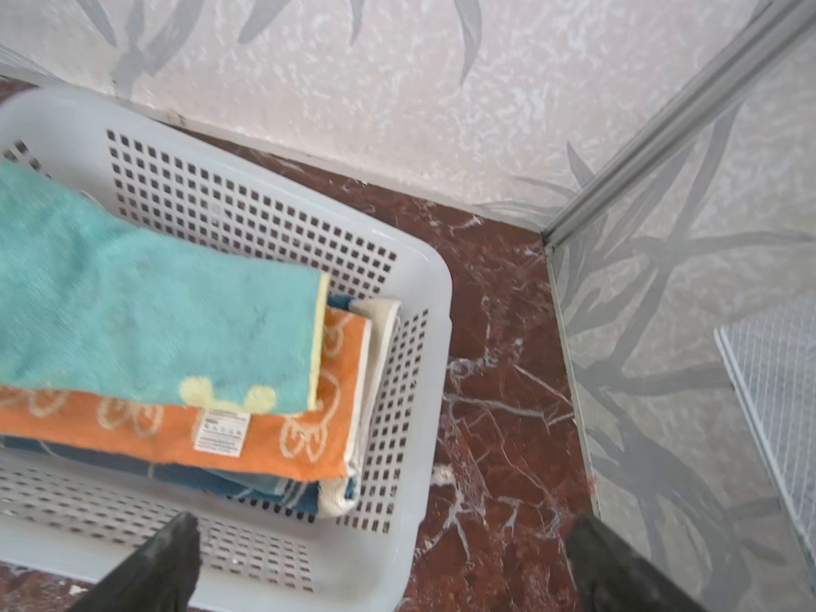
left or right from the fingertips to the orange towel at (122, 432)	left
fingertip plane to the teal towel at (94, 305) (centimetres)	18.5
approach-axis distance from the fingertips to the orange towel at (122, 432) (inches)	5.3
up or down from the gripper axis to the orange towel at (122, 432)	down
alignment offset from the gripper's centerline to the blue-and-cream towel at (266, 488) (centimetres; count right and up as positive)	-8.5, -14.9
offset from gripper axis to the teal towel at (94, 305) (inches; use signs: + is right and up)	-8.1, -1.0
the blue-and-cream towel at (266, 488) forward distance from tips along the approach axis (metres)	0.138
